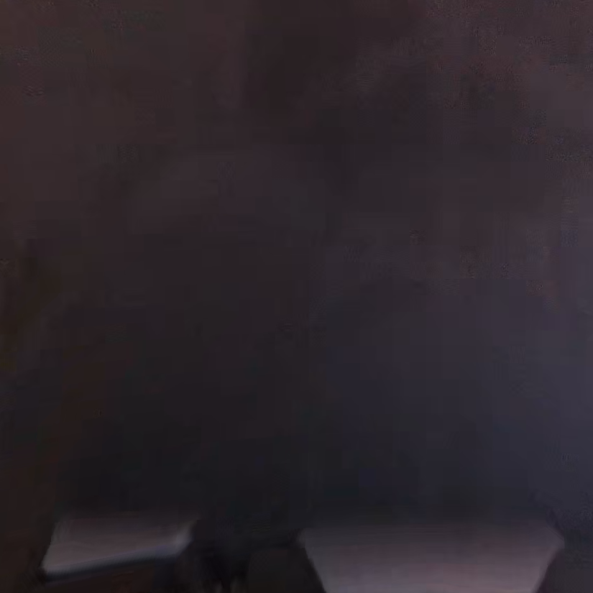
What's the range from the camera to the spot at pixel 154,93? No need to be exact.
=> 12 cm
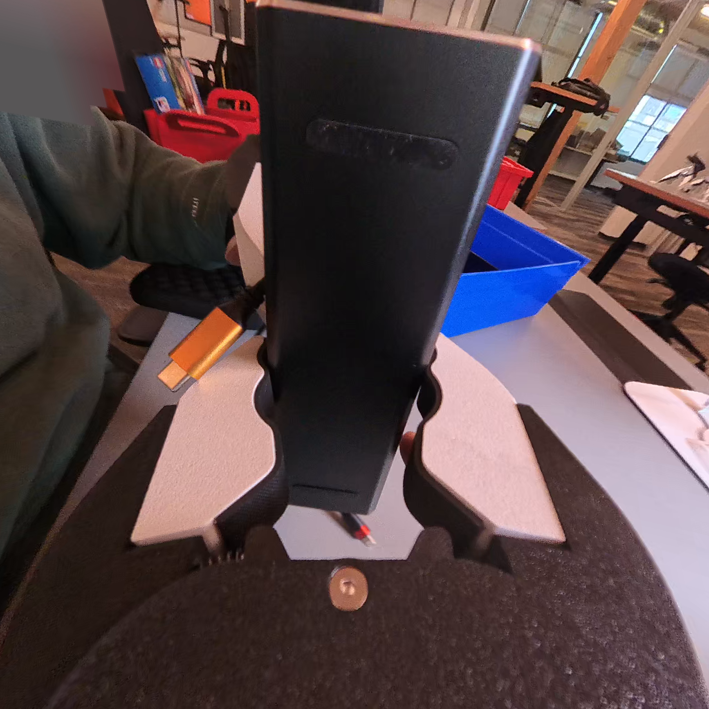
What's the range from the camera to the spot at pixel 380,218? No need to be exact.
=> 7 cm
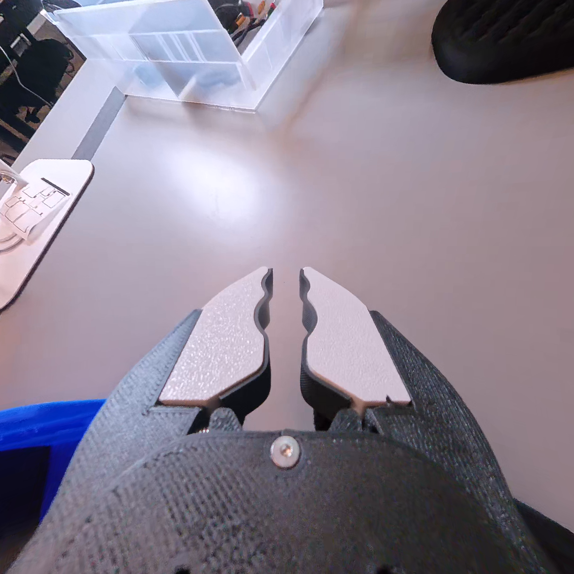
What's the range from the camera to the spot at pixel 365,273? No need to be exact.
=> 18 cm
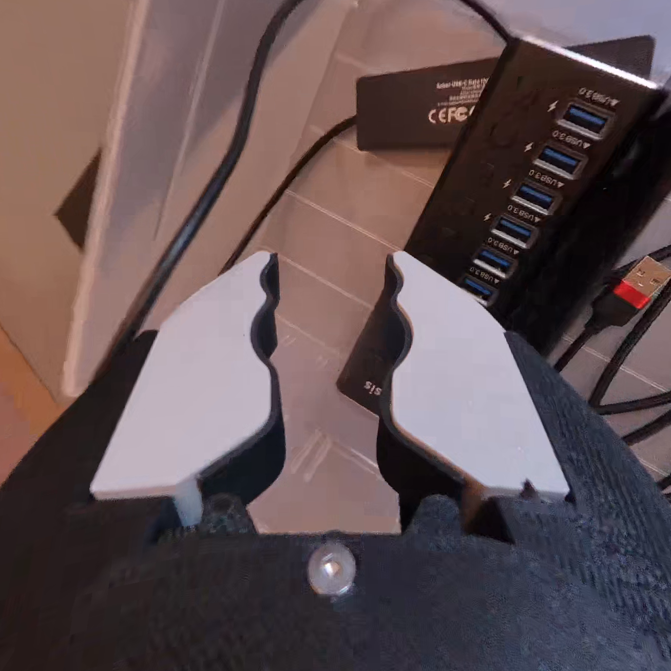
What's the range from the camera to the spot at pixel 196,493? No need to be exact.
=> 7 cm
